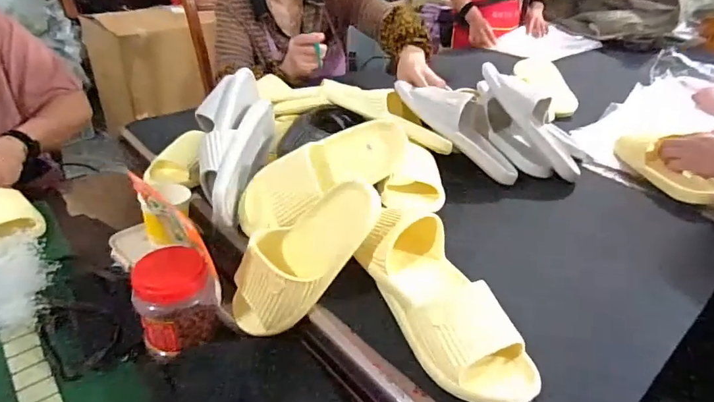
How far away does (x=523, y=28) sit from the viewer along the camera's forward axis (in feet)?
5.754

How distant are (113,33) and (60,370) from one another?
71.47 inches

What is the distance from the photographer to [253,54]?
124.1 centimetres

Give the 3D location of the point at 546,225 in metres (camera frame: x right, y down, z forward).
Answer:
(0.340, 0.044, 0.824)

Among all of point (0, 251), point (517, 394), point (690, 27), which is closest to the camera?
point (517, 394)

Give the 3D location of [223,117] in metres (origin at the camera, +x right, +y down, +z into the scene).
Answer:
(-0.208, -0.131, 0.733)

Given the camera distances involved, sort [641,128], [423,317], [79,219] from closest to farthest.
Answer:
[423,317]
[79,219]
[641,128]

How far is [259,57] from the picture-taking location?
1246 millimetres

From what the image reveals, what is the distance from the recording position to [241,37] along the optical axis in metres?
1.227

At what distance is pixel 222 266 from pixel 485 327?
0.426m

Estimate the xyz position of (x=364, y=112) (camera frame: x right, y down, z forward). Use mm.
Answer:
(14, -162, 848)

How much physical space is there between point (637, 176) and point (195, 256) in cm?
80.7

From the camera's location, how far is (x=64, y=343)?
2.017 feet

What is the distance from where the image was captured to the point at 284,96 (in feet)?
2.987

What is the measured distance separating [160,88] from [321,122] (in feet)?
5.734

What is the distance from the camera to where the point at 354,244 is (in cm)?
55.1

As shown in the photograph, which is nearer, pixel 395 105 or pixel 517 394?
pixel 517 394

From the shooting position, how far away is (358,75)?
196.3cm

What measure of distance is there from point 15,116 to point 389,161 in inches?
33.51

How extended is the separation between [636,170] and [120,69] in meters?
2.072

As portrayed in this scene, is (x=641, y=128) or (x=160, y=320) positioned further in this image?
(x=641, y=128)

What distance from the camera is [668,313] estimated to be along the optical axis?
634 millimetres
